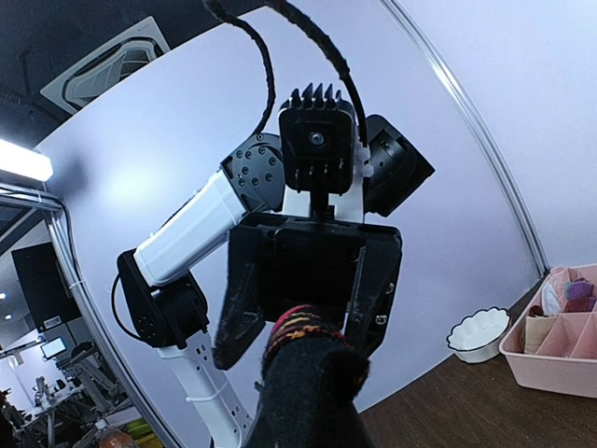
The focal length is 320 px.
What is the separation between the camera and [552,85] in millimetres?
420

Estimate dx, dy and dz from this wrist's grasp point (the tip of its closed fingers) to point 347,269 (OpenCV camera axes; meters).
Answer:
(0.024, -0.027, 0.087)

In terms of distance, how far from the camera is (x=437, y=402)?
467 millimetres

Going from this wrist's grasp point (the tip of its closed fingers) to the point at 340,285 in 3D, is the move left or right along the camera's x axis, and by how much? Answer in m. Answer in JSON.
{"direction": "right", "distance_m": 0.020}

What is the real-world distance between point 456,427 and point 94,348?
798mm

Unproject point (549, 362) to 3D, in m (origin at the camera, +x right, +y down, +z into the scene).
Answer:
(0.325, 0.186, 0.300)

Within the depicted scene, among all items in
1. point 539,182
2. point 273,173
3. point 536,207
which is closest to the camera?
point 273,173

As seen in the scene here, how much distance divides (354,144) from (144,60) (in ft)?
7.931

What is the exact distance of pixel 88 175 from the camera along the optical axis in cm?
60.7

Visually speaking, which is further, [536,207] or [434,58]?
[434,58]

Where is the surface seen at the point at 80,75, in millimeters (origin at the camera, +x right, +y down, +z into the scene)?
(-1604, -1056, 1721)

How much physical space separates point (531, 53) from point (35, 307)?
1212 mm

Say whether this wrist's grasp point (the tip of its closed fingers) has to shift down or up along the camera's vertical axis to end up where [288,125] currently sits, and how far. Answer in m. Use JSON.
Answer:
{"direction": "up", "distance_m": 0.101}

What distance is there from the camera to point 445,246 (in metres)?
0.666

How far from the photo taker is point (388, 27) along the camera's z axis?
69.3 centimetres

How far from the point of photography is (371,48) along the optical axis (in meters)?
0.684

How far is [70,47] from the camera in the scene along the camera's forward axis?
1.504m

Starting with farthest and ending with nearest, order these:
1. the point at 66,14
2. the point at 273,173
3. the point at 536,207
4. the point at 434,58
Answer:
1. the point at 66,14
2. the point at 434,58
3. the point at 536,207
4. the point at 273,173

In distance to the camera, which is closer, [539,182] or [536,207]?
[539,182]

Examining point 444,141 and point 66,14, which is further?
point 66,14

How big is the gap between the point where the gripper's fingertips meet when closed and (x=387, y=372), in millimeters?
642

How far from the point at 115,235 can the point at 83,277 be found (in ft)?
0.440

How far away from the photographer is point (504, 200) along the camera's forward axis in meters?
0.686

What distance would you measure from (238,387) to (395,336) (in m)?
0.363

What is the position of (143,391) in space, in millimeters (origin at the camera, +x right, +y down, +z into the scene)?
(-363, 386, 585)

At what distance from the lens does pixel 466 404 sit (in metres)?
0.416

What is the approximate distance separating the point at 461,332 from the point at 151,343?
592 millimetres
